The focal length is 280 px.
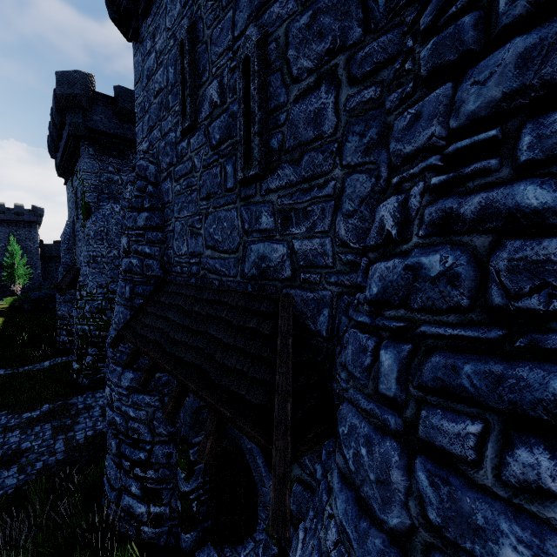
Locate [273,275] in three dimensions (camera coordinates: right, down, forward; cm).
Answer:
(-7, -4, 394)

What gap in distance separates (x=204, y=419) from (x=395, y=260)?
20.3 feet

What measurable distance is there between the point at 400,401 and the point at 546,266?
1207mm

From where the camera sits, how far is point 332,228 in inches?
123

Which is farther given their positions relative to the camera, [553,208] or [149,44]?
[149,44]

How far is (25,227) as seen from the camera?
2046 inches

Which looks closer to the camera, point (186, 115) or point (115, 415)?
point (186, 115)

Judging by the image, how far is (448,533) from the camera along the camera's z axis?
162 cm

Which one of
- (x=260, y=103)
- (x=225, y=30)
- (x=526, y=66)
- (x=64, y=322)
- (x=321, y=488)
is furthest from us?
(x=64, y=322)

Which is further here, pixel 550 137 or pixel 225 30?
pixel 225 30

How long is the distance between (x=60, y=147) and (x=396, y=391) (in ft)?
87.0

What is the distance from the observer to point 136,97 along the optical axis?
8.12m

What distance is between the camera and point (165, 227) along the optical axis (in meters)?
6.92

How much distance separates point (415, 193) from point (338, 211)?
996mm

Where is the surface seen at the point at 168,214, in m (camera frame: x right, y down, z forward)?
(-2.67, -1.55, 6.75)

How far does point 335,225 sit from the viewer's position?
311cm

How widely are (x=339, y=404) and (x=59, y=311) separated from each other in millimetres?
26362

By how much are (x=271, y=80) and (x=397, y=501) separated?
4.68 m

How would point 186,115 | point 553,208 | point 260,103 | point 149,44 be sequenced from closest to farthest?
point 553,208
point 260,103
point 186,115
point 149,44

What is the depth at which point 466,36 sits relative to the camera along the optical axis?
1.84 m

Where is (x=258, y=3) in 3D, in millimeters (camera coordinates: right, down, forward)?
(-272, -3821, 3875)

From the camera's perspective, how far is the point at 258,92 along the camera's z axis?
3.84m

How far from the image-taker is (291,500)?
154 inches
